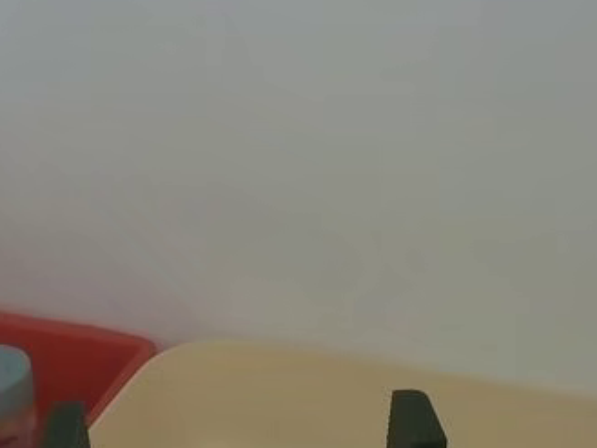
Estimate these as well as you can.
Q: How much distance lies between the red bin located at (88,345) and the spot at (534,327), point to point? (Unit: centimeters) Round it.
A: 26 cm
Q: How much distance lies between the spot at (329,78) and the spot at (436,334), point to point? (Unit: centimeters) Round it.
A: 15 cm
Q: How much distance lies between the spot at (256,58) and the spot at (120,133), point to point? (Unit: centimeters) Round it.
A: 9 cm
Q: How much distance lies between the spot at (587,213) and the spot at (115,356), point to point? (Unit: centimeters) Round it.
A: 27 cm
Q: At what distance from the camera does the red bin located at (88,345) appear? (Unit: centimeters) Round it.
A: 43 cm
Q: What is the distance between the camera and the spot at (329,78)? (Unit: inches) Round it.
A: 15 in
